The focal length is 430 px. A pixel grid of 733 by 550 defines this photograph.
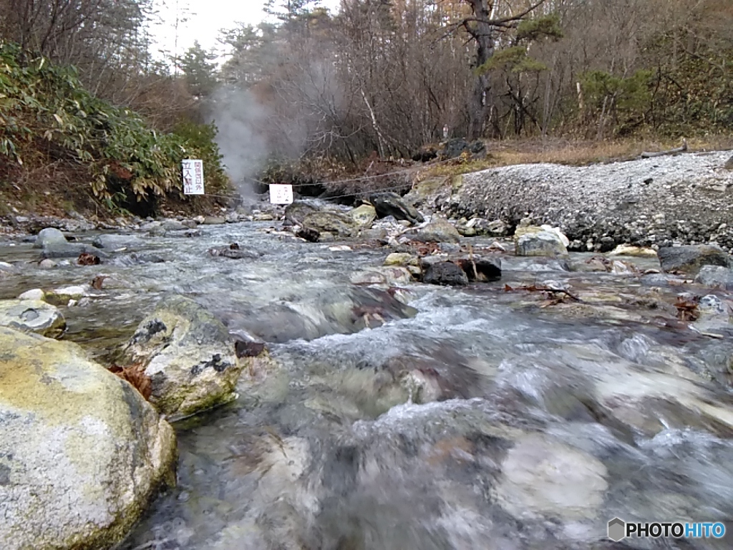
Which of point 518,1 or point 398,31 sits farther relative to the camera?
point 518,1

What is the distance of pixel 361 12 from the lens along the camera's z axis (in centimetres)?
1315

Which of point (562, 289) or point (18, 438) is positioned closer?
point (18, 438)

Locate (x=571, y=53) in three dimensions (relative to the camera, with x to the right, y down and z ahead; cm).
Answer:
(578, -624, 1221)

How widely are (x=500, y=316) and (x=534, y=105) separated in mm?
13324

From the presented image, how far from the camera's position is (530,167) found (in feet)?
23.2

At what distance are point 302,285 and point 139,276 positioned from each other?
1.32 meters

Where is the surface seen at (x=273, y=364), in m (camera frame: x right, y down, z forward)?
(-0.36, 0.34, 1.65)

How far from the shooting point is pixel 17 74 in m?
6.21

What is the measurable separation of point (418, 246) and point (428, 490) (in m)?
4.02

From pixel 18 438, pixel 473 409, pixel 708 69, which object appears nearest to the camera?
pixel 18 438

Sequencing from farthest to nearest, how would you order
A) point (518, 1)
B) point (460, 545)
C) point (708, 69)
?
point (518, 1) > point (708, 69) > point (460, 545)

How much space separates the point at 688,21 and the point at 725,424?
15.4 meters

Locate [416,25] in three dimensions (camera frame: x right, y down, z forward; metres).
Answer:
(1.58, -7.83, 13.59)

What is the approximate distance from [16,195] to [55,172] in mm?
877

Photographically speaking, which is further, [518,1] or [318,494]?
[518,1]

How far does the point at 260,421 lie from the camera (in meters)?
1.31

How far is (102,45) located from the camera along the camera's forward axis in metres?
8.87

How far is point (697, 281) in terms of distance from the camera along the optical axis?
303cm

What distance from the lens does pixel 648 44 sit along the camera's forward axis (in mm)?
12297

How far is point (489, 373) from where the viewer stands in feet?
5.52

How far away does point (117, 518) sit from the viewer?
2.67 ft

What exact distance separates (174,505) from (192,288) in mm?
1978
